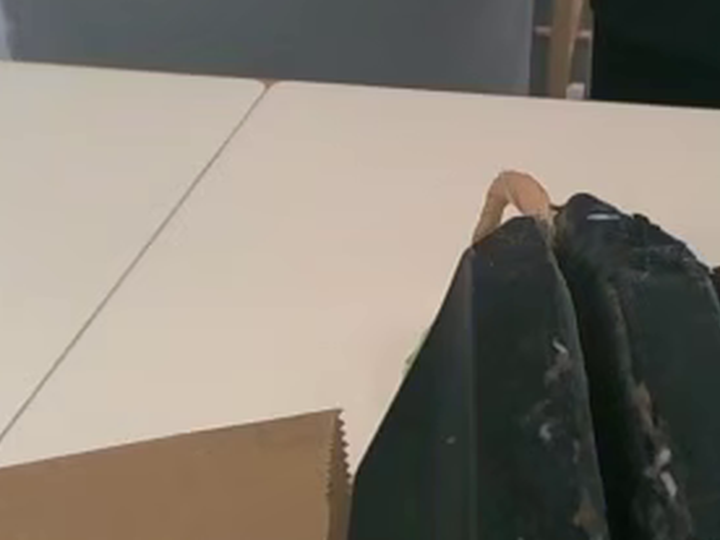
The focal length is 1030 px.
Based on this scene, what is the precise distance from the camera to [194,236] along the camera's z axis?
518 mm

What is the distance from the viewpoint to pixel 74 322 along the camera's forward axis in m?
0.47

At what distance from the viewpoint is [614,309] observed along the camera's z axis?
0.07 metres

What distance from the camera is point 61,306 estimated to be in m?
0.47

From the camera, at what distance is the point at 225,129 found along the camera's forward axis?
1.999 feet

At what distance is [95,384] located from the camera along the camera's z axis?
43.0cm

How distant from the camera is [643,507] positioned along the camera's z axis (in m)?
0.06

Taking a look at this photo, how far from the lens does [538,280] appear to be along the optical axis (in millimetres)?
75
